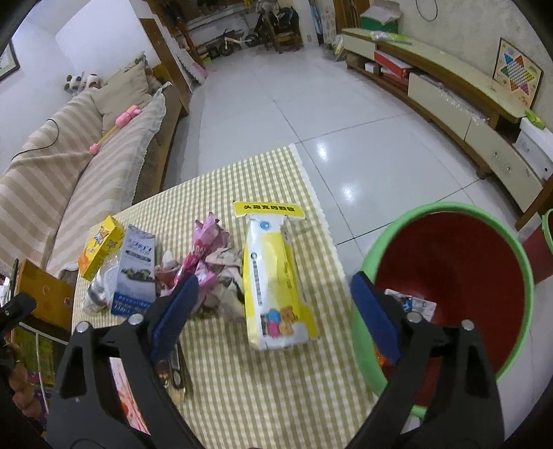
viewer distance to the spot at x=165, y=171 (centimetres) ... 119
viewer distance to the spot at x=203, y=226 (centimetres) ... 23
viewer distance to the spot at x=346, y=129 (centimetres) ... 101
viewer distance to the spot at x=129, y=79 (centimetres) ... 103
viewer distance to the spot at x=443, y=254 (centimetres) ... 23
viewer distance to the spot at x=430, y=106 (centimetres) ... 80
